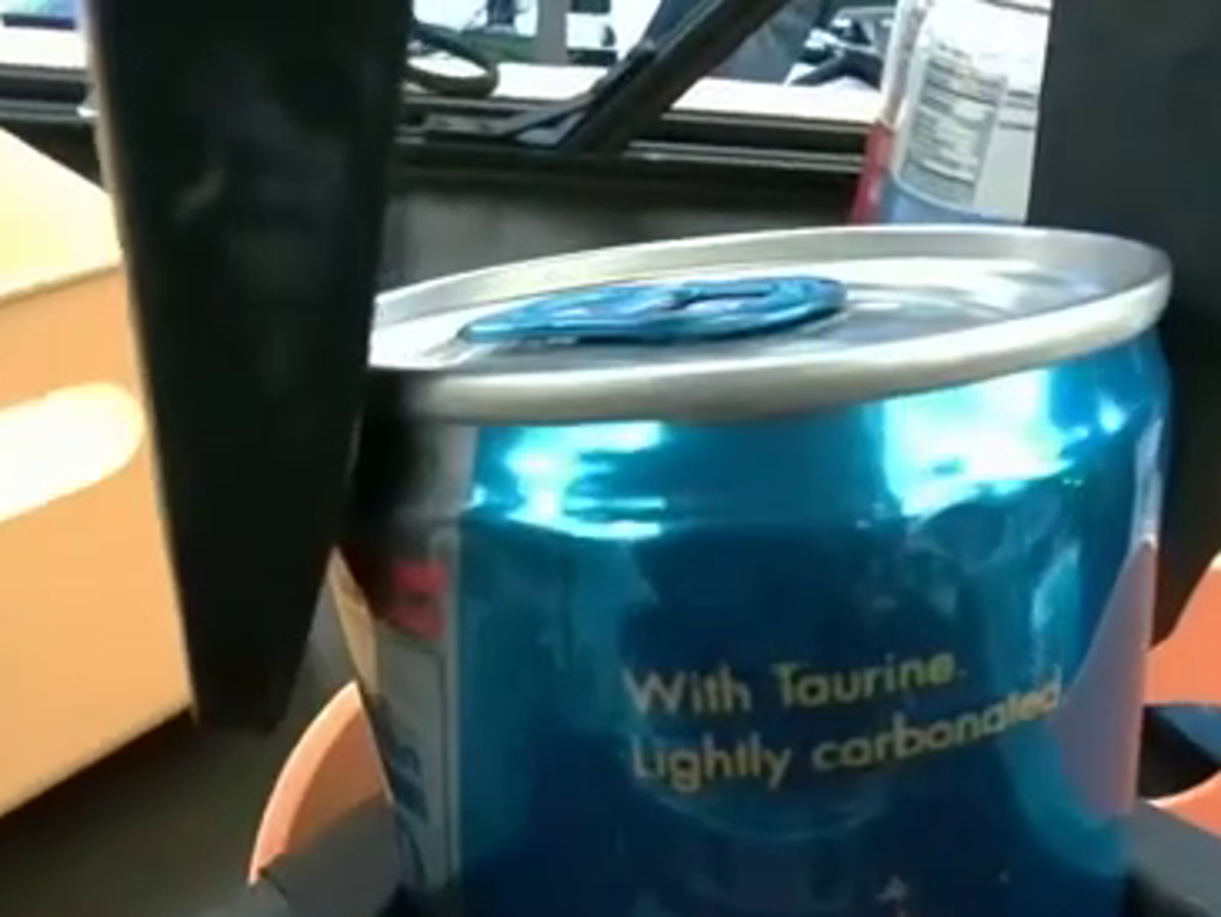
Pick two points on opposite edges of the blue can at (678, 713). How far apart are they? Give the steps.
Real size: about 5.0 cm
Opposite edges: (368, 713), (1139, 713)
Apparent size = 1139 - 368 = 771 px
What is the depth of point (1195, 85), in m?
0.08
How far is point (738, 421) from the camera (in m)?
0.06
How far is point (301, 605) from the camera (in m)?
0.06
